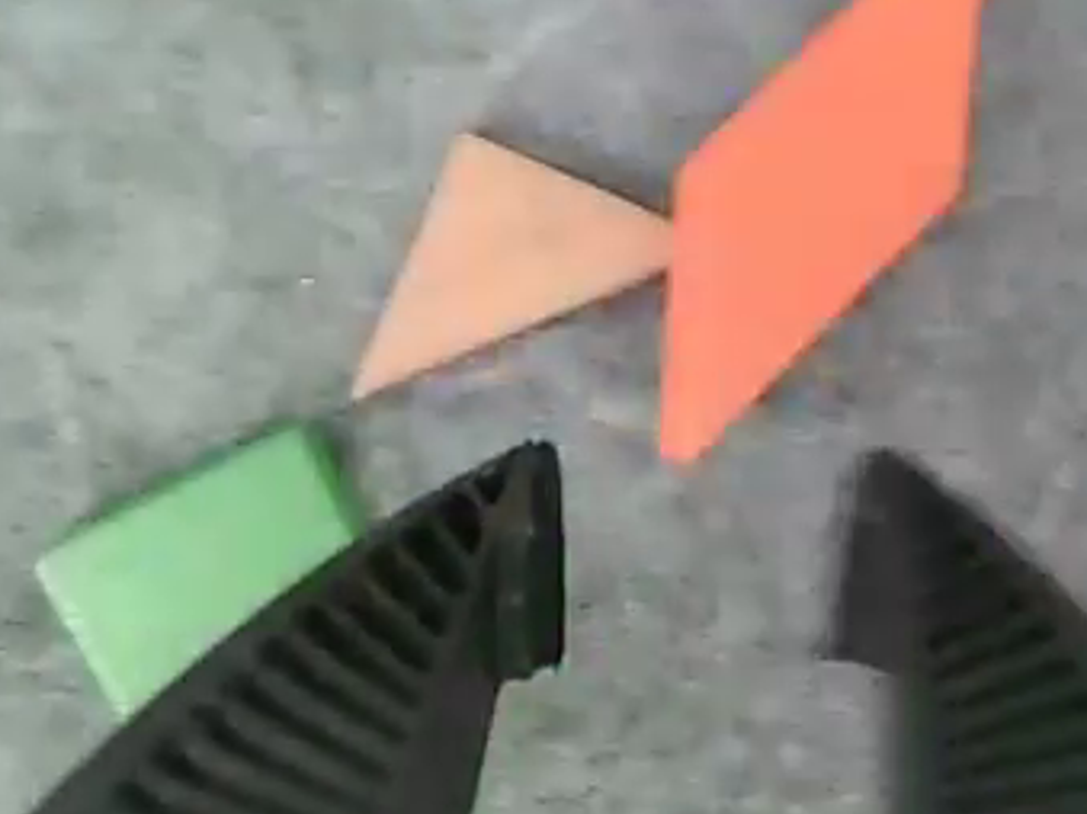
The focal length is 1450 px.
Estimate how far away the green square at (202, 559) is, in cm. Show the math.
Real size ≈ 3.7 cm
Edge pixels: (72, 638), (344, 473)
Size in pixels = √((344 - 72)² + (638 - 473)²) = 318 px
Distance from the camera = focal length × real size / size in pixels = 1450 × 3.7 / 318 = 16.9 cm
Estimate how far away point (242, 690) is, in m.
0.097
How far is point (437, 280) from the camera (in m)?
0.180
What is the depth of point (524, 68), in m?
0.180
